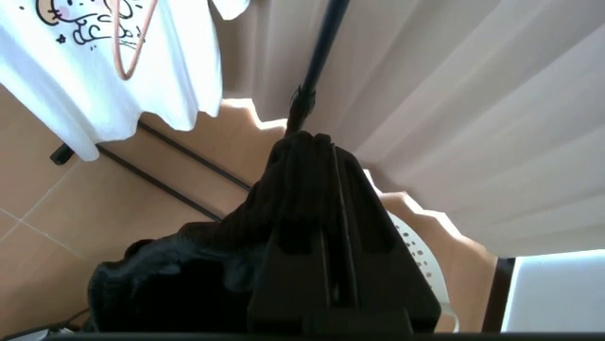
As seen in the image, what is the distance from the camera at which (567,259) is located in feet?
3.416

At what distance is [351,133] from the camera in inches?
44.70

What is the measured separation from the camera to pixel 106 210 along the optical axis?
108.0 centimetres

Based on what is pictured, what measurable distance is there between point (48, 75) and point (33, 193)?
0.700m

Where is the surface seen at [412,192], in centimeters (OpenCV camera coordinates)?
(45.1, 8.2, 124.5)

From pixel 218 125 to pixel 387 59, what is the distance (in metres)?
0.741

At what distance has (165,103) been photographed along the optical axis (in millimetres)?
813

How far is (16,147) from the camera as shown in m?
1.080

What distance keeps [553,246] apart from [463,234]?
30.8 centimetres

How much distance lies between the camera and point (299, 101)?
0.422 meters

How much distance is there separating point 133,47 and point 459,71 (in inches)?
28.32

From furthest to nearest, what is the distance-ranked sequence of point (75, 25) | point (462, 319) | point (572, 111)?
point (462, 319) → point (572, 111) → point (75, 25)

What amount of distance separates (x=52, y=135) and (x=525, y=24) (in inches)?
57.23

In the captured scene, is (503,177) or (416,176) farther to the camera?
(416,176)

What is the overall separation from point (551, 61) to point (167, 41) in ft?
2.517

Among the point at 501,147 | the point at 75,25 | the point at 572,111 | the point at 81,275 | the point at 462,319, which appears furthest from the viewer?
the point at 462,319

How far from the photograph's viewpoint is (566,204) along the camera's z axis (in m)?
0.872

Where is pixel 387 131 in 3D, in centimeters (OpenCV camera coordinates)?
(27.7, -13.3, 99.5)

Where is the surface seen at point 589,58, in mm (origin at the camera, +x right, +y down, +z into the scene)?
(530, -211, 561)

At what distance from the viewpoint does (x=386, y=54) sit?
79.3 centimetres

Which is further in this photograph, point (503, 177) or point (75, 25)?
point (503, 177)

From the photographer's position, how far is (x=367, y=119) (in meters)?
1.019

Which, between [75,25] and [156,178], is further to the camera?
[156,178]
